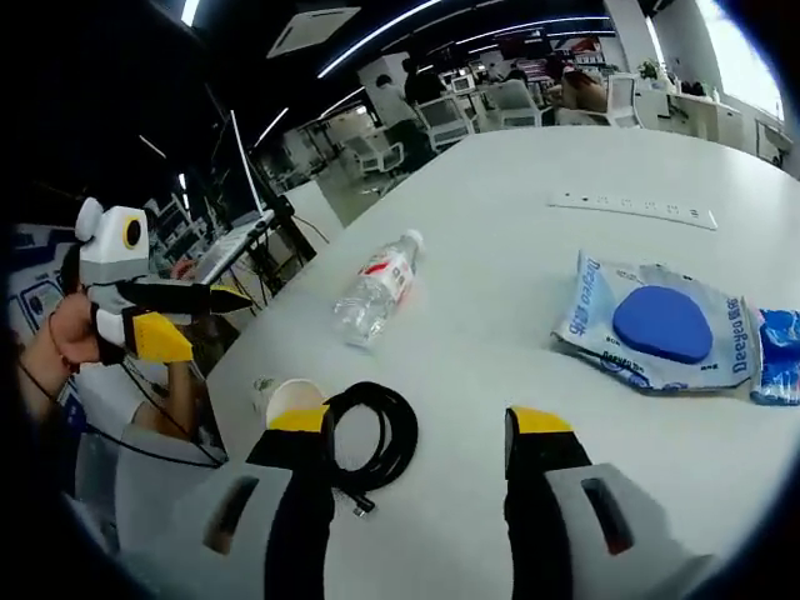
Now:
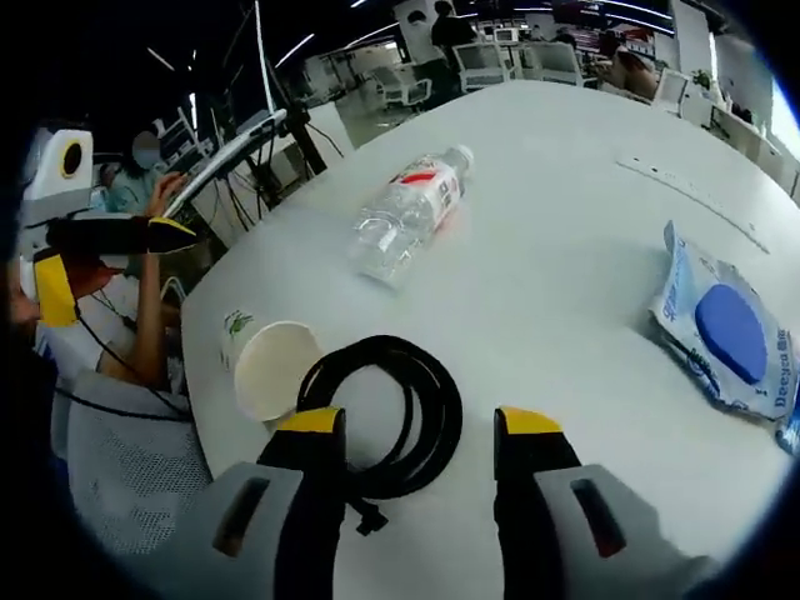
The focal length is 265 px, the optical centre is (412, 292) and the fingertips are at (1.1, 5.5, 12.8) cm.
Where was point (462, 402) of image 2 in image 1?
[417, 422]
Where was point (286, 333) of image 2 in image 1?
[299, 387]
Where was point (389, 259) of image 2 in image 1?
[363, 330]
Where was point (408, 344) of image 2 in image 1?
[381, 387]
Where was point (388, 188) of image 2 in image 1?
[356, 278]
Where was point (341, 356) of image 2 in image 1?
[339, 399]
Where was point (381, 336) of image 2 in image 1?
[364, 383]
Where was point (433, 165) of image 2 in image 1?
[386, 255]
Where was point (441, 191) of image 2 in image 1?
[395, 275]
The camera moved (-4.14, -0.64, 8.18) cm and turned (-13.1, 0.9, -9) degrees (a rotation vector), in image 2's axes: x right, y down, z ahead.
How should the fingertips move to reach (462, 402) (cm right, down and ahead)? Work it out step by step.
In image 1: (417, 422)
Lens distortion: too large to triangulate
Estimated depth ≈ 14.5 cm
Right of the camera ≈ 2.9 cm
Down from the camera ≈ 6.5 cm
Offset = (right, down, depth) - fingertips = (2.9, 6.5, 14.5) - (1.1, 5.5, 12.8) = (1.8, 1.0, 1.7) cm
Between the fingers? no
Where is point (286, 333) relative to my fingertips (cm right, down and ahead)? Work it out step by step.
In image 1: (299, 387)
Lens distortion: too large to triangulate
Estimated depth ≈ 15.6 cm
Right of the camera ≈ -8.1 cm
Down from the camera ≈ 2.6 cm
Offset = (right, down, depth) - fingertips = (-8.1, 2.6, 15.6) - (1.1, 5.5, 12.8) = (-9.2, -2.9, 2.8) cm
Between the fingers? no
